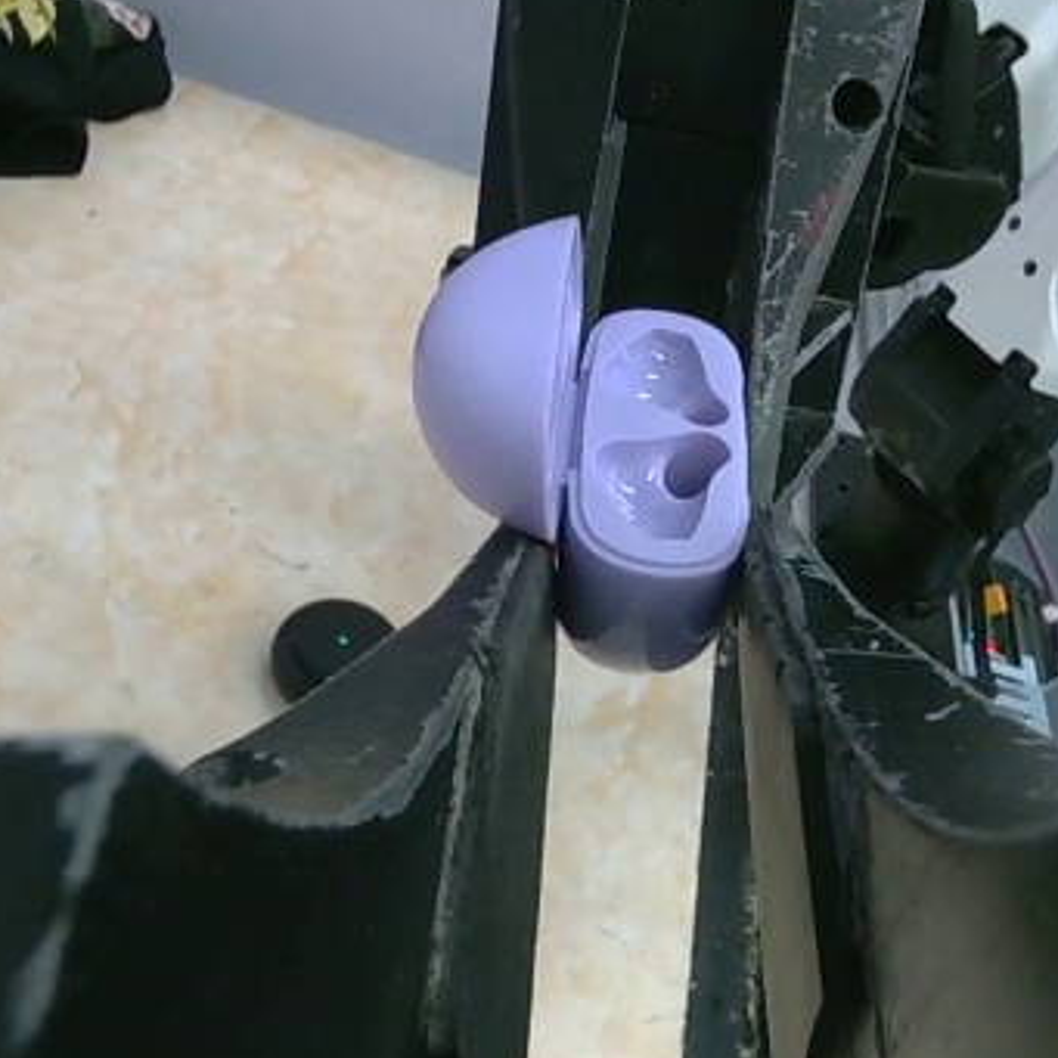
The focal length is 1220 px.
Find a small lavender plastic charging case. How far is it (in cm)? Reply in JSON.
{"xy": [615, 457], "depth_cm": 14.1}
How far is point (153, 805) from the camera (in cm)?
3.9
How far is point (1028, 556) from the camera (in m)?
0.653
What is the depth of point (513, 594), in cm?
11.3
